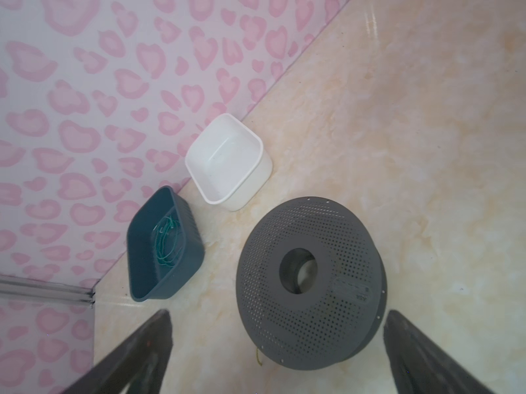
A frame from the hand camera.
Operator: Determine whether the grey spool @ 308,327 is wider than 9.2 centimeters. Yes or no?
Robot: Yes.
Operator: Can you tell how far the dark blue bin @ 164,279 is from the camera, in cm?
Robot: Approx. 41.5 centimeters.
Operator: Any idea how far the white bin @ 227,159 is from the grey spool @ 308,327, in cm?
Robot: Approx. 43.5 centimeters.
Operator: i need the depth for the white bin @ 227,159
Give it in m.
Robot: Approx. 0.582 meters.
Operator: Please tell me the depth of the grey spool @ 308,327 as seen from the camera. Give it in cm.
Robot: Approx. 25.2 centimeters.
